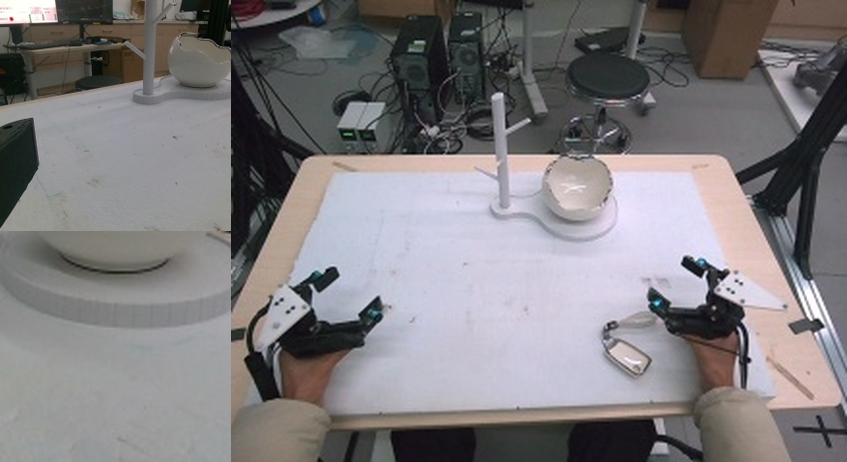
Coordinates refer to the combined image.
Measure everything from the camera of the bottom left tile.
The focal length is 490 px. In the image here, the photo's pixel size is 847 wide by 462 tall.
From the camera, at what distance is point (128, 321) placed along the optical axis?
276 millimetres

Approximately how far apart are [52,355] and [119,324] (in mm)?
47

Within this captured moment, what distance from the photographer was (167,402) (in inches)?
8.79

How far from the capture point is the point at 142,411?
21.7 cm

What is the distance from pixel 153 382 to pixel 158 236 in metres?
0.090

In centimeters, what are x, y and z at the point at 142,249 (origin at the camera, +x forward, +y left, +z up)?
(28.7, -1.5, 5.6)

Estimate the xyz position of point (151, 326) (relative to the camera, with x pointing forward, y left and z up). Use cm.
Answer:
(27.8, -1.9, 1.2)

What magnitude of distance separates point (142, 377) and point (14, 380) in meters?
0.060

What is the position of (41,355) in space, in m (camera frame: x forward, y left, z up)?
(0.247, 0.038, -0.005)

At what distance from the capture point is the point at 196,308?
0.285 meters

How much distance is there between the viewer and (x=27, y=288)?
29.0cm

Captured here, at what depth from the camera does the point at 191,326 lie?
285 mm

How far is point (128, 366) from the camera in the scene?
245 mm

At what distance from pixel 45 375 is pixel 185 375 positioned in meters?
0.065

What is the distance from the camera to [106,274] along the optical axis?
30.7 cm

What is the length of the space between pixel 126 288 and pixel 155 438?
11.3 cm

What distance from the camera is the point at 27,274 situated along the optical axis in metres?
0.301
